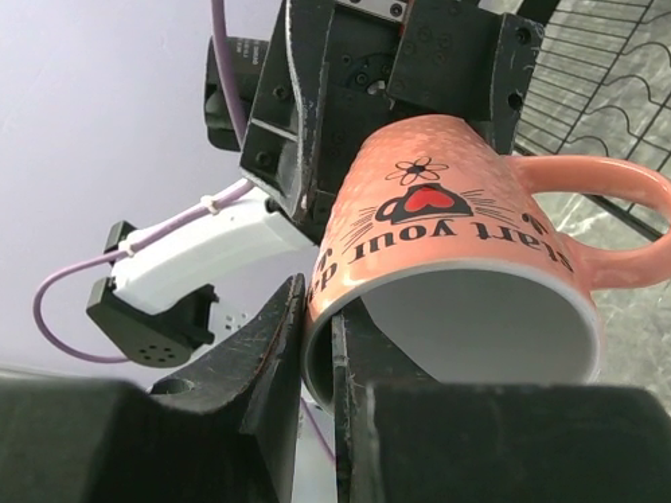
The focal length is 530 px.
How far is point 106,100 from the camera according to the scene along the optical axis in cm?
75.4

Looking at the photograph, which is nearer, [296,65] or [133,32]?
[296,65]

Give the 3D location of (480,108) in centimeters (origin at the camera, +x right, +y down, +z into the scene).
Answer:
(6.2, -6.1, 22.0)

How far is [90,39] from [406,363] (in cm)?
79.1

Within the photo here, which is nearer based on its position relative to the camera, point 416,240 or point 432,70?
point 416,240

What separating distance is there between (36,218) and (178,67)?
12.23 inches

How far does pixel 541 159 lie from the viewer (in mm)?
159

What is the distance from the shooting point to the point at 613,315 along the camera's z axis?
508 millimetres

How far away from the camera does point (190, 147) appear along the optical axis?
2.654ft

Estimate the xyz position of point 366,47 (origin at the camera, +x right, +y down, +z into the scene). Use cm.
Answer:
(1.4, -9.3, 23.4)

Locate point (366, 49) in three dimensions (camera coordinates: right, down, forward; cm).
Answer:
(1.4, -9.2, 23.5)

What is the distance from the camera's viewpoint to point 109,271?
836 mm

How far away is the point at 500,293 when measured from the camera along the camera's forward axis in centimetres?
14.9

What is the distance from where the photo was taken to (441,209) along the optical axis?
0.12 meters

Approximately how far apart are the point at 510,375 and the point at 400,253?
6.2cm

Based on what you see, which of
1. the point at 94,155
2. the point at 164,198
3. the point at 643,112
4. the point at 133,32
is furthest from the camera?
the point at 164,198

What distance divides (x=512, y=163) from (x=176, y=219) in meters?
0.33

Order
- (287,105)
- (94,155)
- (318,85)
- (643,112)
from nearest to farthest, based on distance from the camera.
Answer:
(318,85) → (287,105) → (643,112) → (94,155)

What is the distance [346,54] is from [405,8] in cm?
3.3

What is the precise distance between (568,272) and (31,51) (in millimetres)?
802

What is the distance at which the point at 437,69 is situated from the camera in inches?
9.08

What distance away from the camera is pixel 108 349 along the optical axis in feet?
2.93

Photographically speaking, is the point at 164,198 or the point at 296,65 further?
the point at 164,198
